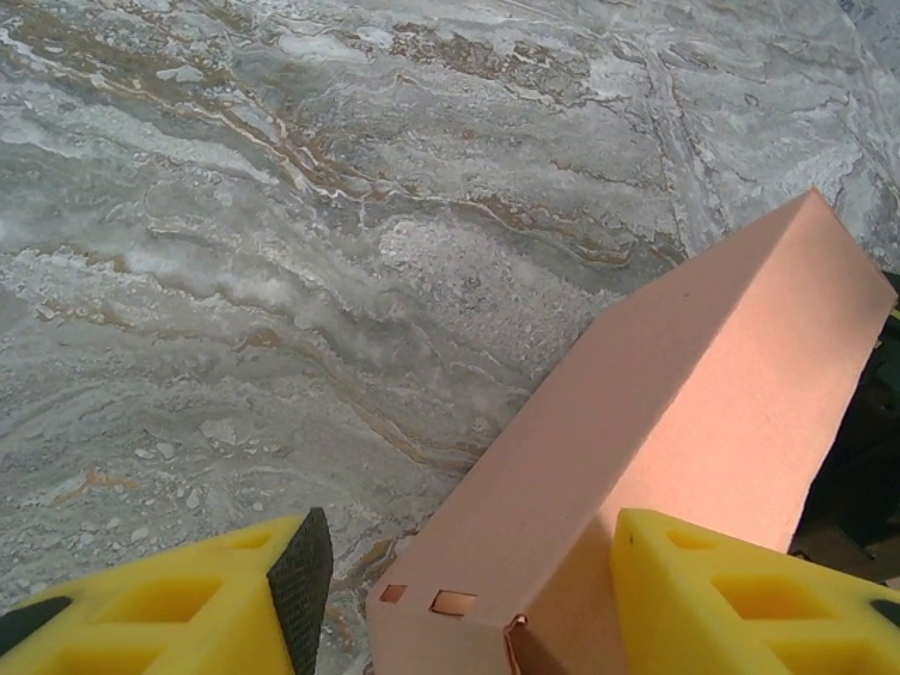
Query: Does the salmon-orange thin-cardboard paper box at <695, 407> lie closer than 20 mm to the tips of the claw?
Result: no
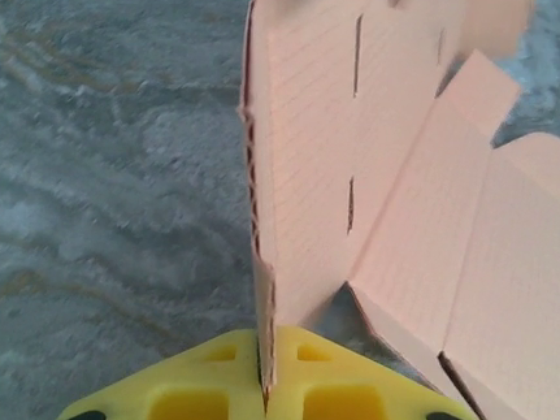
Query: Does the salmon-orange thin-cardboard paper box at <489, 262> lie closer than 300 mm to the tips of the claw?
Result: yes
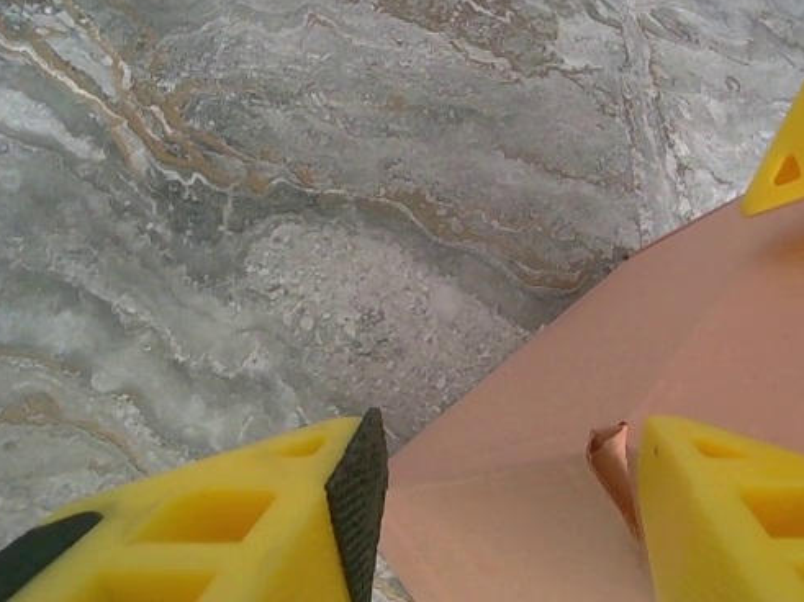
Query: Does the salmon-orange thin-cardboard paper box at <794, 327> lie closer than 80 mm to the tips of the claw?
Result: yes
